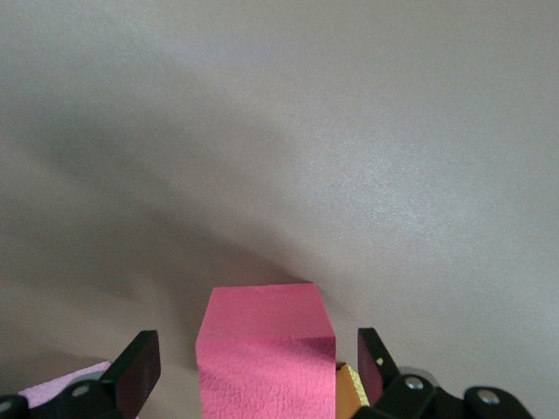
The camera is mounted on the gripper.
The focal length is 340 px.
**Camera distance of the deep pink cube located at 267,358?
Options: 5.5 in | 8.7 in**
5.5 in

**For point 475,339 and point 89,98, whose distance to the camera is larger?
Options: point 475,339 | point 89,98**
point 475,339

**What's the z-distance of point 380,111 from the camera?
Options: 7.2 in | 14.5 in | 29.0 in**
7.2 in

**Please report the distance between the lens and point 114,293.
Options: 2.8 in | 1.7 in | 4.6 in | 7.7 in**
7.7 in

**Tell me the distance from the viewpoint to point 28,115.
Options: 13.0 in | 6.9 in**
6.9 in

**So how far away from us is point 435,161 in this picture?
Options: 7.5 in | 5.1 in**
7.5 in

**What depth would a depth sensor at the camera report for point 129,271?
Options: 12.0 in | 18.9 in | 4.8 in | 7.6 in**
7.6 in

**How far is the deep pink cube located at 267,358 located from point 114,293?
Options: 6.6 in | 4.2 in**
4.2 in

